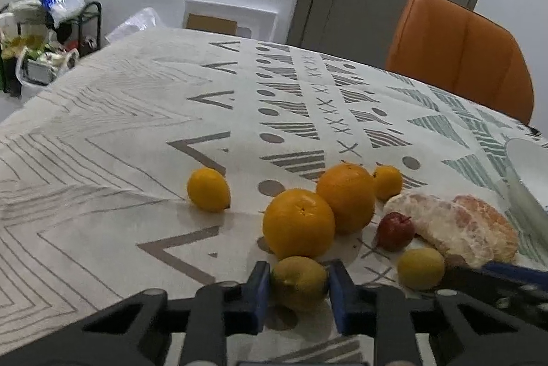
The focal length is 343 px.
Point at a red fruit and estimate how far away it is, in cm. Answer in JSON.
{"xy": [394, 230], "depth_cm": 20.4}
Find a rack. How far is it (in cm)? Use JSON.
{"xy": [99, 23], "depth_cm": 137.6}
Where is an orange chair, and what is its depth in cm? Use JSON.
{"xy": [461, 56], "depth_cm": 75.6}
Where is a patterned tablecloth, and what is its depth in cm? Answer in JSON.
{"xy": [88, 167], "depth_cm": 19.2}
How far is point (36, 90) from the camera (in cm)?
115.3
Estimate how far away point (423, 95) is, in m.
0.45
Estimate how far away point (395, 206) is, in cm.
23.0
